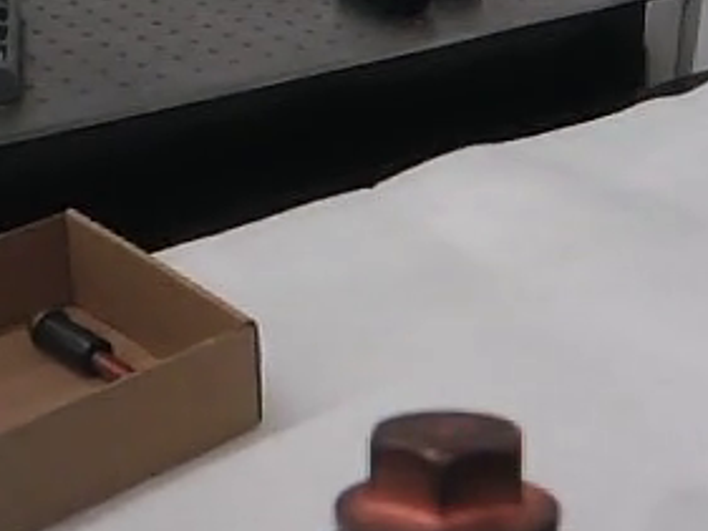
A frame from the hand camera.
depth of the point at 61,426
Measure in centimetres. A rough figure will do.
46 centimetres
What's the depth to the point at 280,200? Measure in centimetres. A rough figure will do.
77 centimetres
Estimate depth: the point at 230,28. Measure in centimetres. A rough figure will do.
83 centimetres
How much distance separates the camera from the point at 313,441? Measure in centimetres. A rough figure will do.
51 centimetres
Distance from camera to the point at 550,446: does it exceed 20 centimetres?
yes
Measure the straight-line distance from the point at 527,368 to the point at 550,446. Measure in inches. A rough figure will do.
2 inches
